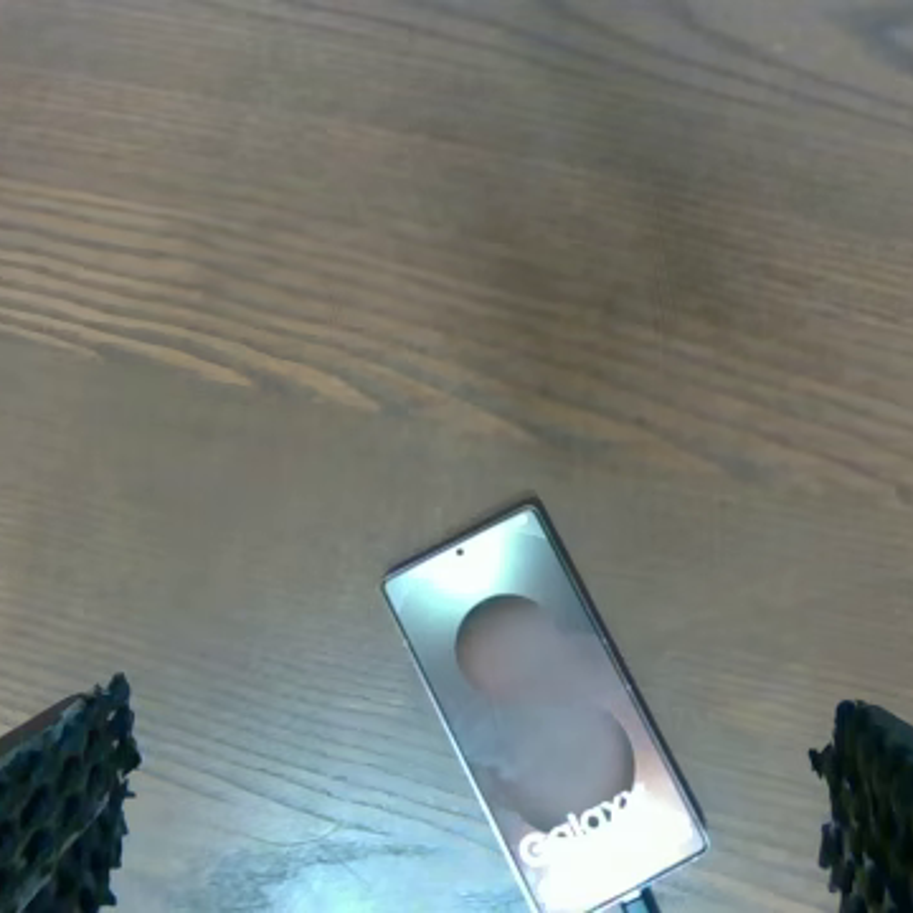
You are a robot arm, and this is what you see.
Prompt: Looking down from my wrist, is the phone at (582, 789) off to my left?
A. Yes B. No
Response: B. No

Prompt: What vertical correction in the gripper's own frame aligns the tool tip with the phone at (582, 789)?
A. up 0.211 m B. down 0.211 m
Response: B. down 0.211 m

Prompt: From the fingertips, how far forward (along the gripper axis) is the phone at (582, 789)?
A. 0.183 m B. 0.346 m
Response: A. 0.183 m

